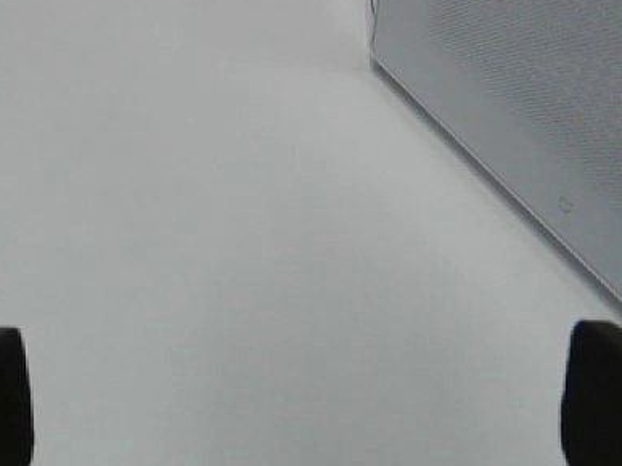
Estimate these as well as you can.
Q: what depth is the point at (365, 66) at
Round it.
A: 52 centimetres or so.
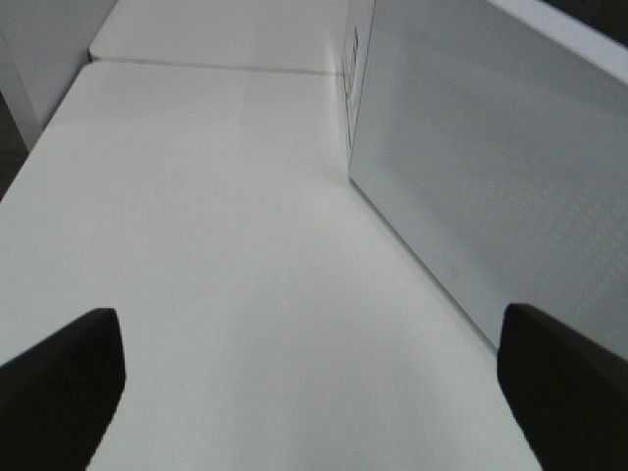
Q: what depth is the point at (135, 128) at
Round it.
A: 58 centimetres or so.
